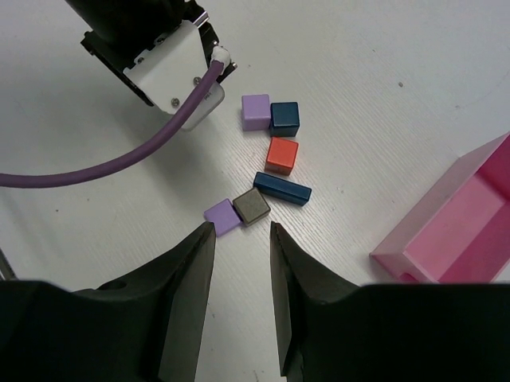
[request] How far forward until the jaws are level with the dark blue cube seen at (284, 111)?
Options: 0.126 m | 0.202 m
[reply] 0.202 m
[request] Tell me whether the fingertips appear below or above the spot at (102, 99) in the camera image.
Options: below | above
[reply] below
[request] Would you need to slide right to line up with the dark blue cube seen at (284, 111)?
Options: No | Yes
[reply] Yes
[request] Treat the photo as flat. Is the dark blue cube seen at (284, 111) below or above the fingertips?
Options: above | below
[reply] above
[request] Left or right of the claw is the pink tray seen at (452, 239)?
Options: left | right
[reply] right
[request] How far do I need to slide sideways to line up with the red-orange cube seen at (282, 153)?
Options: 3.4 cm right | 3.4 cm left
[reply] 3.4 cm right
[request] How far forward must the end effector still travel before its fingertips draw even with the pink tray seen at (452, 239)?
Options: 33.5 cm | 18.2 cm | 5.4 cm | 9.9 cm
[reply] 9.9 cm
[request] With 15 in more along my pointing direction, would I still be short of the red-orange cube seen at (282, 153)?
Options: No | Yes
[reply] No
